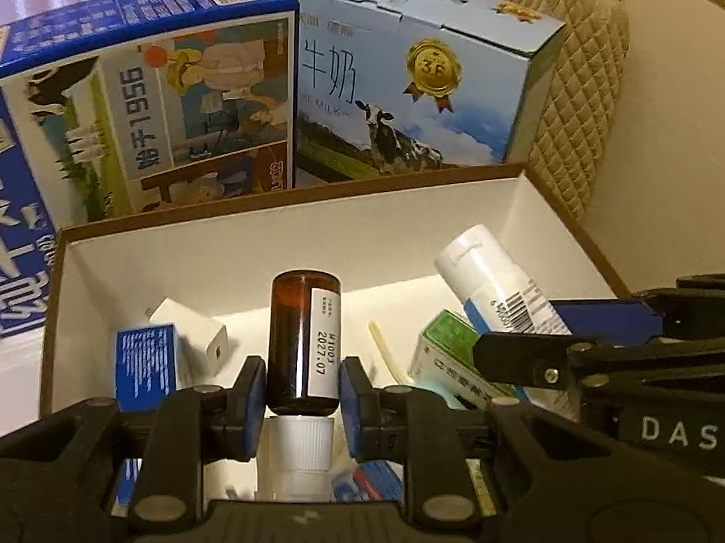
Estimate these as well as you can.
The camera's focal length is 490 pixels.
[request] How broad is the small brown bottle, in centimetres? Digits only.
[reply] 2.2
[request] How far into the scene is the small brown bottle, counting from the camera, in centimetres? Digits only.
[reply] 15.5
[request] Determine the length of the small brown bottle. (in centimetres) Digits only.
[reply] 4.6
